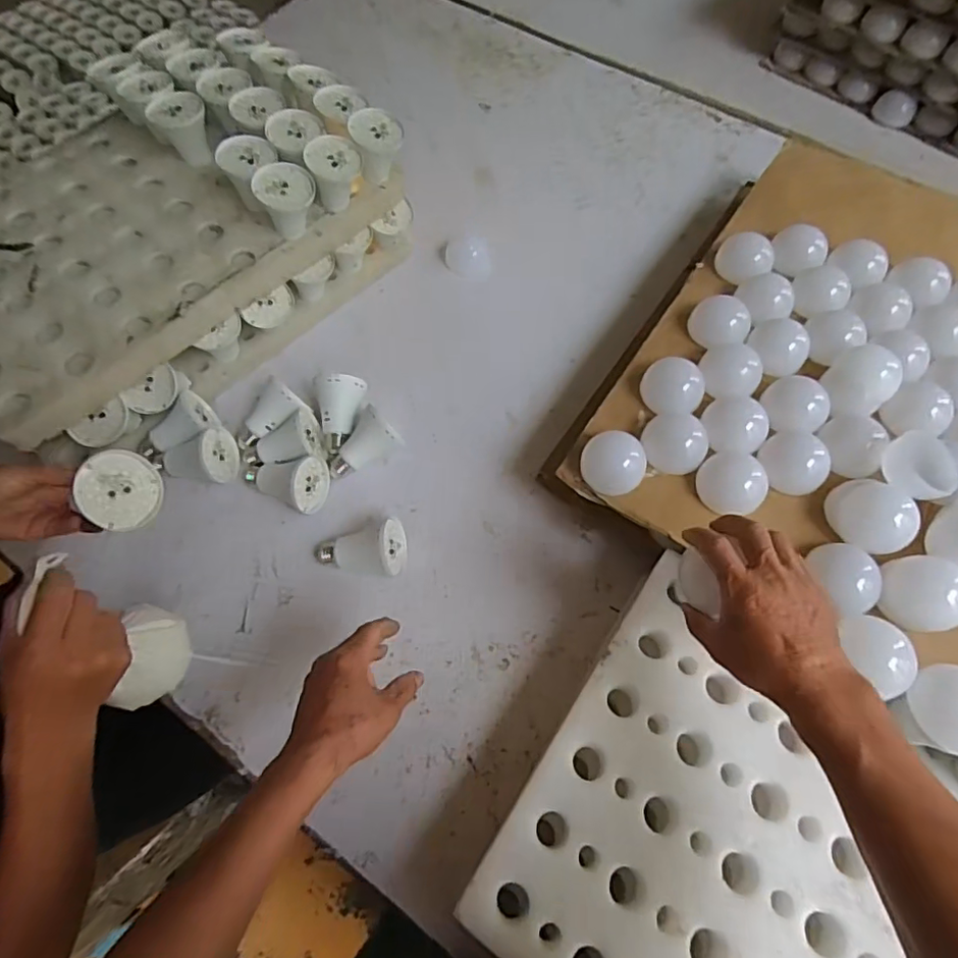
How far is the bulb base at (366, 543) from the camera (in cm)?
62.0
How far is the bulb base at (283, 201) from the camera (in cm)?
66.6
